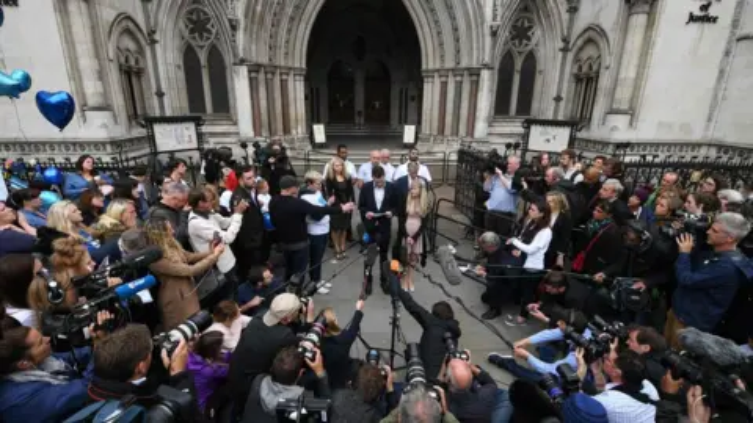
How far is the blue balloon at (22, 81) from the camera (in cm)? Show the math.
Edges: (16, 69), (27, 90)
Physical size: about 33.0 cm
Apparent size = sqrt((27 - 16)^2 + (90 - 69)^2) = 24 px
Focal length: about 360 px
Distance from the camera = focal length * physical size / apparent size = 360 * 33.0 / 24 = 495.0 cm
